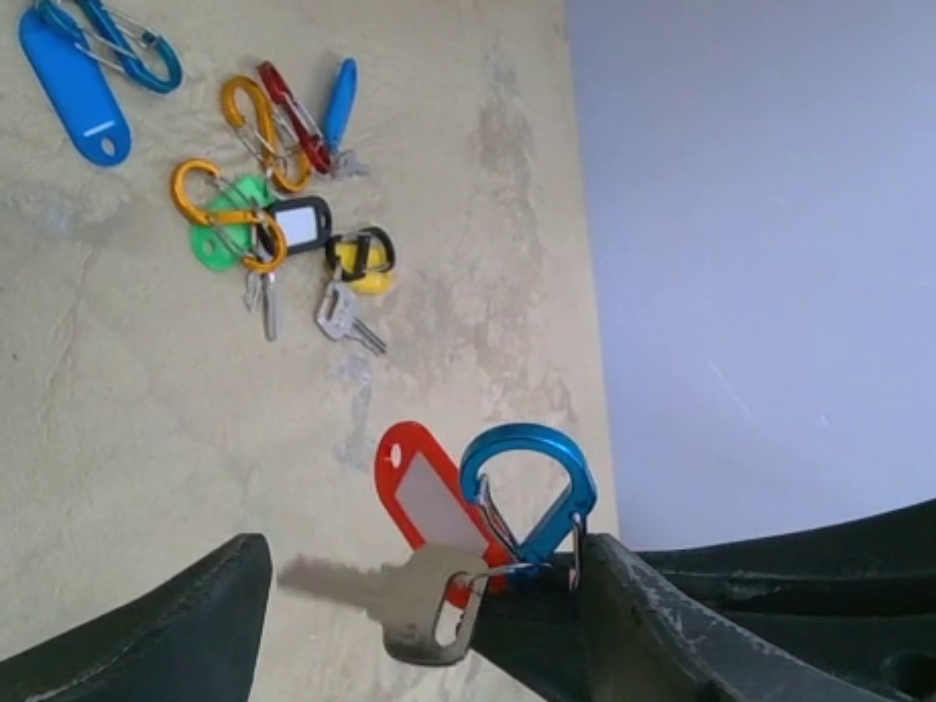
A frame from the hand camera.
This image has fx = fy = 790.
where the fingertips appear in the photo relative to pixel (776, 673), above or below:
Above
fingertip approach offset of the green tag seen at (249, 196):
186 mm
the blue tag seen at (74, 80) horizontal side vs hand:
Left
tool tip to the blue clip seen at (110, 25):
212 mm
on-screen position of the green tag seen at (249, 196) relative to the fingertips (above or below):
Above
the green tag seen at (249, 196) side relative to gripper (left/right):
Left
